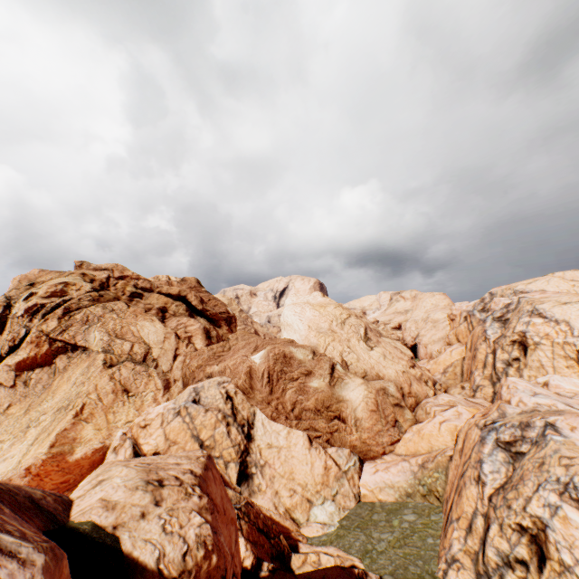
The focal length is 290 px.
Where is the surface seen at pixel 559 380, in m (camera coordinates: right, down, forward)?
(20.74, 6.98, 22.23)

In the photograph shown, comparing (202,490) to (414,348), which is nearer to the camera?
(202,490)

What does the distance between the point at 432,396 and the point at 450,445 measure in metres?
10.7

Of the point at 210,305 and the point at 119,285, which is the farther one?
the point at 210,305

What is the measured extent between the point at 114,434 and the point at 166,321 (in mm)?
16089

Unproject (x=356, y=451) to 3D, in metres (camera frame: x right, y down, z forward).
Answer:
(6.44, 15.52, 27.67)

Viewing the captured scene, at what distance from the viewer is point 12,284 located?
3534 centimetres

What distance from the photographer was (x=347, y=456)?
87.6 feet

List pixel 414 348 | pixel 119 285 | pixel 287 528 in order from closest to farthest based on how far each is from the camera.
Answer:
pixel 287 528
pixel 119 285
pixel 414 348

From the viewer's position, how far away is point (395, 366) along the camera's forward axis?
118 feet

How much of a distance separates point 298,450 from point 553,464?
61.2 ft

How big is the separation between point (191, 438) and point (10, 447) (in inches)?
630

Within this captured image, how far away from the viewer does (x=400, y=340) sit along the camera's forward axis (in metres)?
74.8

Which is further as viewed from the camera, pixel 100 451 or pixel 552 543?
pixel 100 451

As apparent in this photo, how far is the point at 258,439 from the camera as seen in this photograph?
26469 millimetres

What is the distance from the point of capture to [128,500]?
6.29 metres

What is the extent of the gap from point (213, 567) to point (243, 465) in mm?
21146

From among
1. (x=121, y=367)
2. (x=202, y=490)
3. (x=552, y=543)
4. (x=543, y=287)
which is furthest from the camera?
(x=543, y=287)

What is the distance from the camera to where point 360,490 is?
80.6 feet

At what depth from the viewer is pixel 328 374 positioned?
2981 centimetres

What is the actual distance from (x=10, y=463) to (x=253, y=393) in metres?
20.9

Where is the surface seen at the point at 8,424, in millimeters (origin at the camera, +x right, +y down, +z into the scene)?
(-26092, 12563, 26891)

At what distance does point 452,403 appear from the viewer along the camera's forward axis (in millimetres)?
30547
